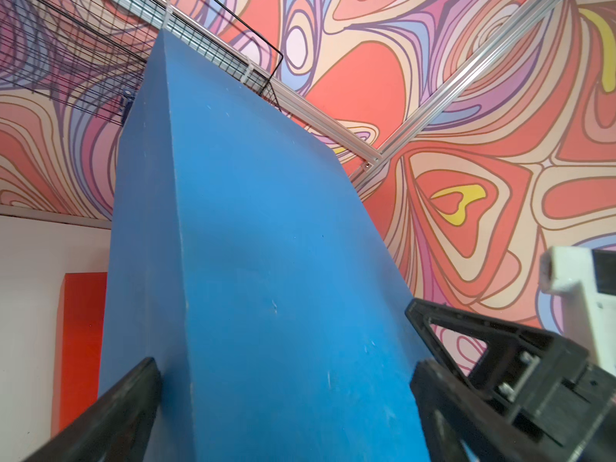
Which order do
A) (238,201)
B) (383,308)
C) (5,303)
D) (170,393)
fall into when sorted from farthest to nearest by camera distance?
1. (5,303)
2. (383,308)
3. (238,201)
4. (170,393)

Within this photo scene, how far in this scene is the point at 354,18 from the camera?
1.549 ft

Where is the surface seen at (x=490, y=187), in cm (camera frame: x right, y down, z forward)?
(37.3, -8.5, 57.2)

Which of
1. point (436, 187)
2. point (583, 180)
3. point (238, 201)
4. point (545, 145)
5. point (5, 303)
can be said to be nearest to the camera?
point (238, 201)

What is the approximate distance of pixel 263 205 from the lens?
0.17m

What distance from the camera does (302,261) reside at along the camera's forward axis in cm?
16.7

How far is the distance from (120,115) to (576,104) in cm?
82.0

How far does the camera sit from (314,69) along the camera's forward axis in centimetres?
51.3

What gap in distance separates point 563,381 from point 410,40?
0.59 m

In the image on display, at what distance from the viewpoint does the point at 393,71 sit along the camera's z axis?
0.58m

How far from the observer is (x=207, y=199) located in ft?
0.45

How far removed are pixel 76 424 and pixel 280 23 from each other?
1.740 feet

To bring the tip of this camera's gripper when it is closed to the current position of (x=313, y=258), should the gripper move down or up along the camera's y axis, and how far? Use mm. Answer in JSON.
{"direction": "up", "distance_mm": 32}

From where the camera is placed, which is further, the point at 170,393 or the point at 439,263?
the point at 439,263

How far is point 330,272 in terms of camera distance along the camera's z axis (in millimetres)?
185

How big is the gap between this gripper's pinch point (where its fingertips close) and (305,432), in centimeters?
2.9

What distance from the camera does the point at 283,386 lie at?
0.357ft

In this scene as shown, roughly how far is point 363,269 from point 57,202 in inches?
25.69

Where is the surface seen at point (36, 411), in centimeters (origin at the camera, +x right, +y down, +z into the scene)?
(-39.9, 24.8, 34.6)

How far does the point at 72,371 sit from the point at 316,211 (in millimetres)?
382

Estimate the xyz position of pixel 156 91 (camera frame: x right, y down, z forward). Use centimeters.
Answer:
(-11.4, -9.8, 18.2)

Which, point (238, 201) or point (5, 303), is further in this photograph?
point (5, 303)

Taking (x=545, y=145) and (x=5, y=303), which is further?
(x=545, y=145)

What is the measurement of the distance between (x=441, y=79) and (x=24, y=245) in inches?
37.09

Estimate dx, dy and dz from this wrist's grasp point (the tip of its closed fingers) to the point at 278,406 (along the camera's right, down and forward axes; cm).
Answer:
(-0.3, 1.6, 0.7)

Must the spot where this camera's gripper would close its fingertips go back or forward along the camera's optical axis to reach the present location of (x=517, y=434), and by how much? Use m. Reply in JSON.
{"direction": "back", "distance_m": 0.028}

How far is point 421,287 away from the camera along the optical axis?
63.4 centimetres
